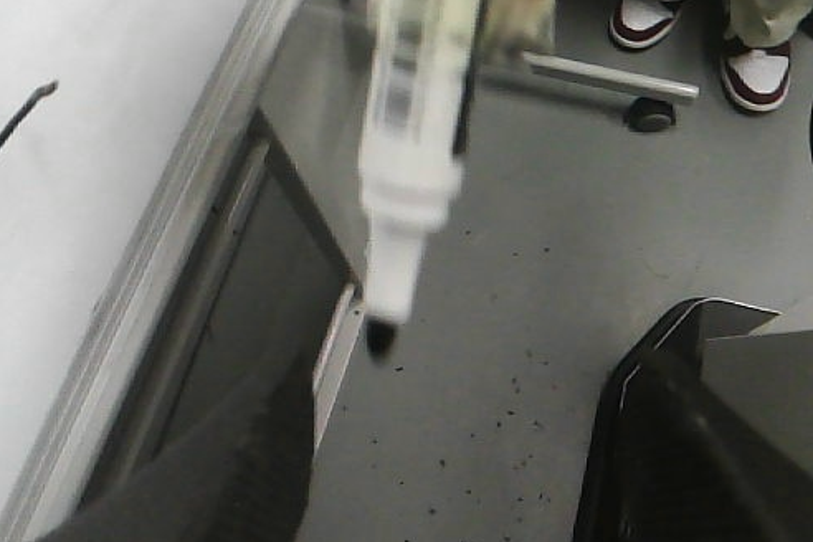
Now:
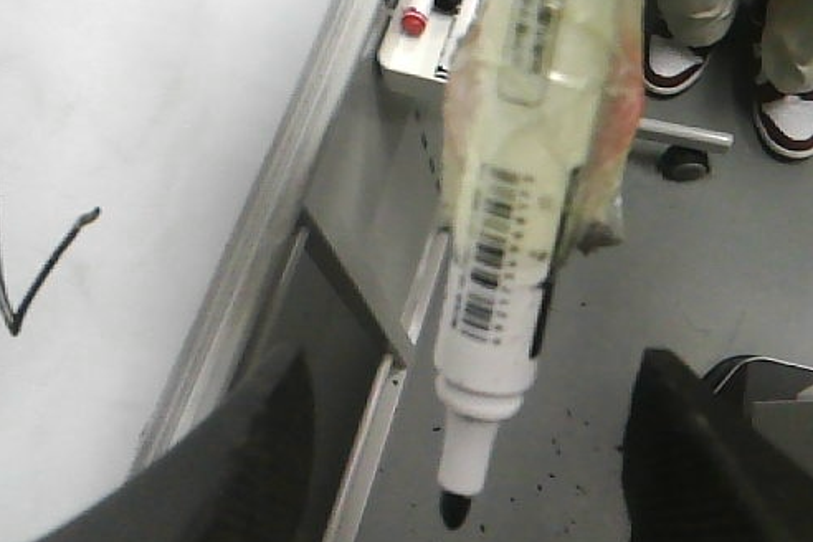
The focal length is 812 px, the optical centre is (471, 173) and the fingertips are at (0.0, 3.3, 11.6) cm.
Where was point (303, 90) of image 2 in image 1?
out of view
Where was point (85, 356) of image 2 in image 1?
[38, 226]
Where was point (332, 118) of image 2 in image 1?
[293, 15]
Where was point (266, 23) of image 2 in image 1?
out of view
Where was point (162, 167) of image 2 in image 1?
[120, 48]
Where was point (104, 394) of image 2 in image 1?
[55, 265]
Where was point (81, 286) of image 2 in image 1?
[36, 158]
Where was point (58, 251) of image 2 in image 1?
[15, 121]
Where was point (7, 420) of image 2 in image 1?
out of view
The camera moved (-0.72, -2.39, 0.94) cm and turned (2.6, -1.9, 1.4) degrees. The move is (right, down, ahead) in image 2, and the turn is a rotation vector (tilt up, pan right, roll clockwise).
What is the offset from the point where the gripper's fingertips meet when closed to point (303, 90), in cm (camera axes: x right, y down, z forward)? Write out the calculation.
Match in image 1: out of view, so can't triangulate
Depth by eye: about 31.0 cm
Right of the camera = (x - centre x) * depth / focal length = (303 - 471) * 31.0 / 812 = -6.4 cm
Down from the camera = (y - centre y) * depth / focal length = (90 - 173) * 31.0 / 812 = -3.2 cm
From the fingertips = (right, down, depth) - fingertips = (-6.4, -3.2, 31.0) - (0.0, 3.3, 11.6) = (-6.4, -6.5, 19.4) cm
Between the fingers? no
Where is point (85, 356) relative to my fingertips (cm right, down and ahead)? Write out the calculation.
Match in image 1: (38, 226)
Lens distortion: small
Without the rotation = (38, 226) rotated by (-2.6, 1.9, -1.4) degrees = (72, 272)
Disparity in y = 272 - 356 = -84 px
Pixels from centre = 272 - 173 = 99 px
Depth = (focal length * move down - pixels from centre * move ahead) / disparity = (812 * (-2.39) - 99 * 0.94) / (-84) = (-1940.68 - 93.06) / (-84) = -2033.74 / (-84) = 24.2 cm
Right of the camera = (x - centre x) * depth / focal length = (85 - 471) * 24.2 / 812 = -11.5 cm
Down from the camera = (y - centre y) * depth / focal length = (356 - 173) * 24.2 / 812 = 5.5 cm
From the fingertips = (right, down, depth) - fingertips = (-11.5, 5.5, 24.2) - (0.0, 3.3, 11.6) = (-11.5, 2.2, 12.6) cm
Between the fingers? no
